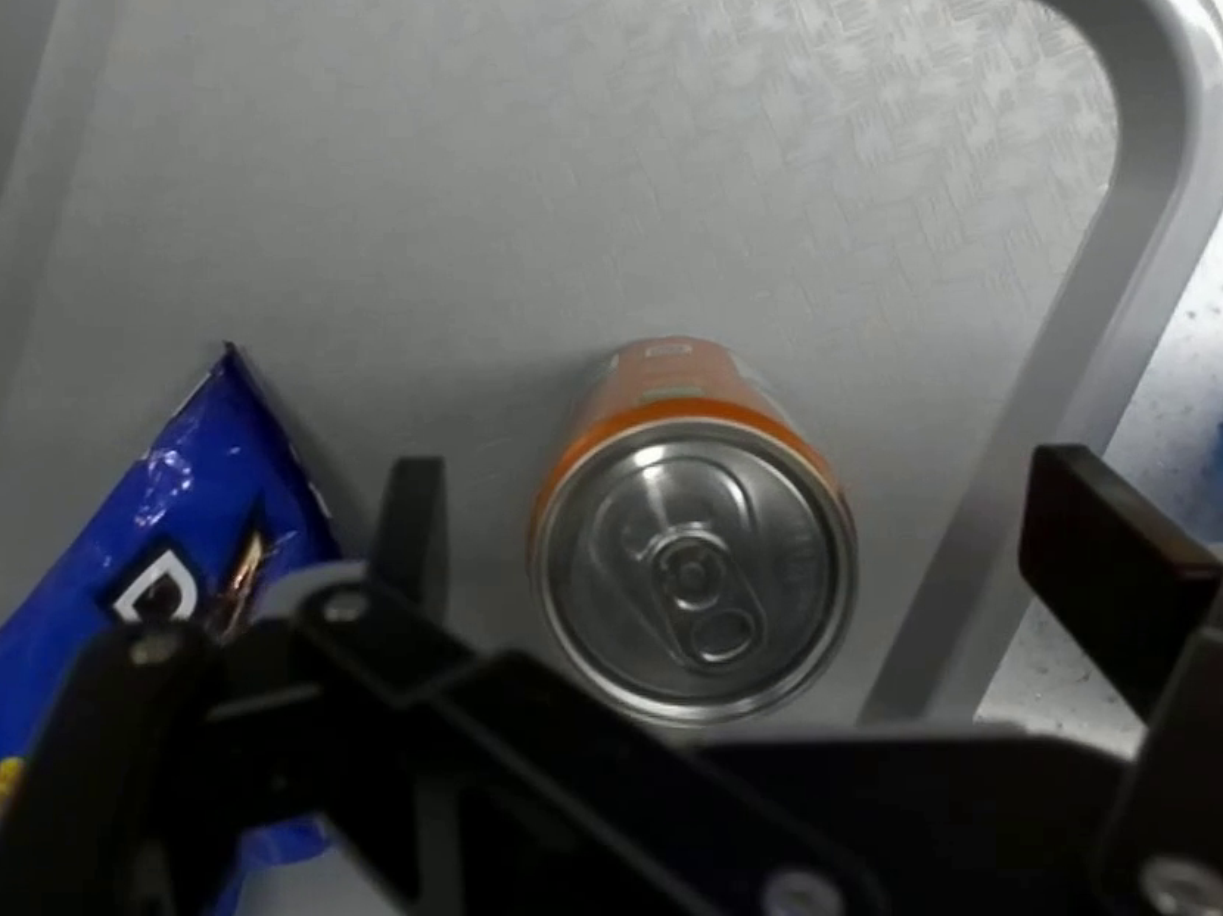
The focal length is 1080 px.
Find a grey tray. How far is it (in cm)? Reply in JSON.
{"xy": [416, 118], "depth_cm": 27.6}
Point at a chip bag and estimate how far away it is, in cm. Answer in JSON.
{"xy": [207, 523], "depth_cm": 26.5}
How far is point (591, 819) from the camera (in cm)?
7.6
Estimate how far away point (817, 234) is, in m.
0.27
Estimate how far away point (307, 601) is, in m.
0.11
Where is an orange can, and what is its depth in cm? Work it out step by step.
Pixel: (691, 520)
Edge pixels: (560, 642), (805, 441)
Size in the image = √((805 - 560)² + (642 - 441)²) = 317 px
True size ≈ 5.4 cm
Depth = focal length · true size / size in the image = 1080 · 5.4 / 317 = 18.4 cm
